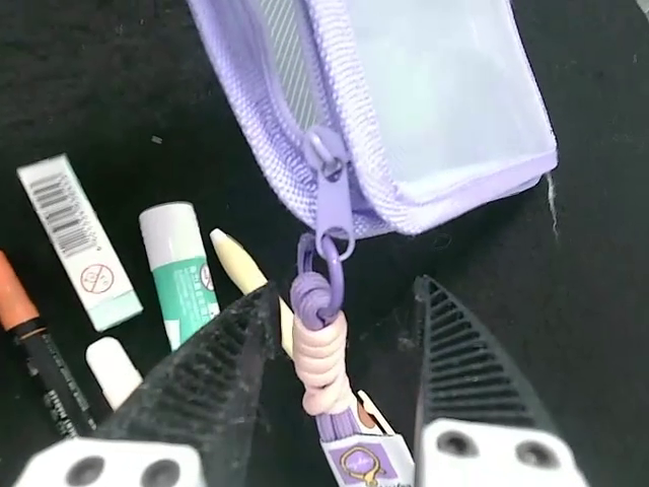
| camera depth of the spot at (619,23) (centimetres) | 31 |
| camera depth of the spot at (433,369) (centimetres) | 10 |
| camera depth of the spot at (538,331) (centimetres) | 23 |
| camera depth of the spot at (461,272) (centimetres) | 22 |
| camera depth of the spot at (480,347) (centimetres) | 10 |
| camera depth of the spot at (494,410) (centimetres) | 8 |
